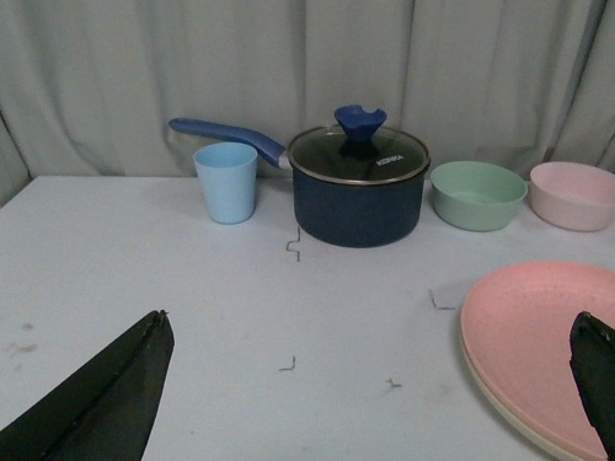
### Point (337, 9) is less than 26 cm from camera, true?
No.

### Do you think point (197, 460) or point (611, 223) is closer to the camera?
Point (197, 460).

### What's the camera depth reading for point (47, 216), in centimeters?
63.5 cm.

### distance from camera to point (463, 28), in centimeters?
56.6 cm.

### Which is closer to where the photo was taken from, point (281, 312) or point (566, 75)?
Point (281, 312).

